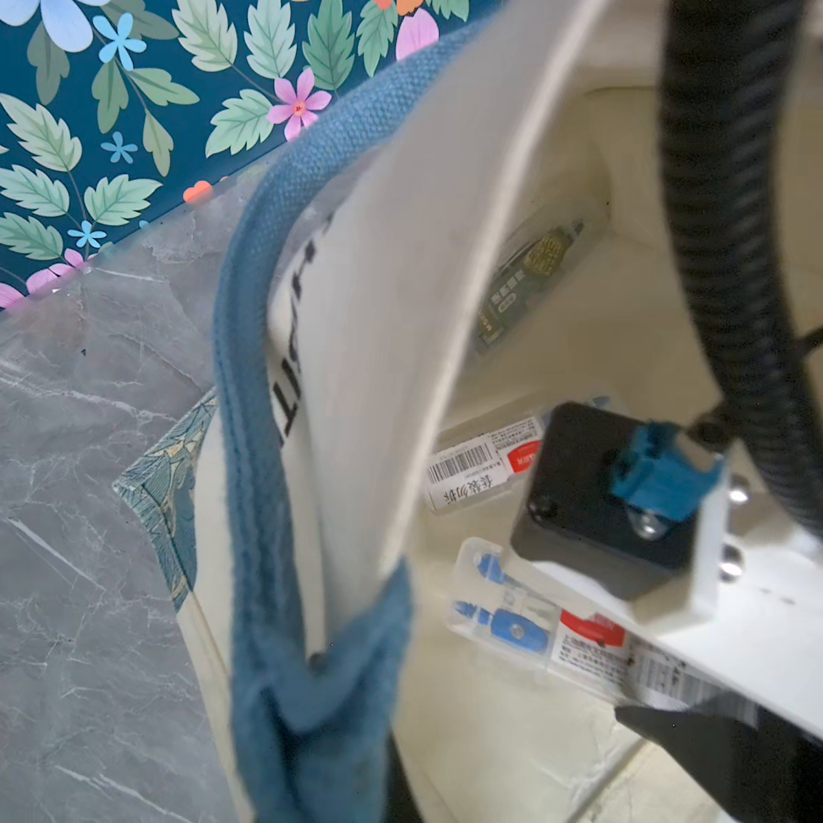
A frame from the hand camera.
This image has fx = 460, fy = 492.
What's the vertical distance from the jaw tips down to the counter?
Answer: 20.6 cm.
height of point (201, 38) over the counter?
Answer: 9.6 cm.
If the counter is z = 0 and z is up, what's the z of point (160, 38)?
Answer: 11.2 cm.
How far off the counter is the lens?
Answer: 30.7 cm.
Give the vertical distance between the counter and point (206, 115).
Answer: 4.8 cm.
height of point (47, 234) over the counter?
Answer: 3.7 cm.
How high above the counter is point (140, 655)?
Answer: 0.0 cm.
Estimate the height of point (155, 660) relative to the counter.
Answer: 0.0 cm.
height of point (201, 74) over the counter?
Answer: 7.6 cm.
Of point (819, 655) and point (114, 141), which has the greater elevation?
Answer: Point (819, 655).
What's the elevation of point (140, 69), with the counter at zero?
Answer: 10.3 cm.
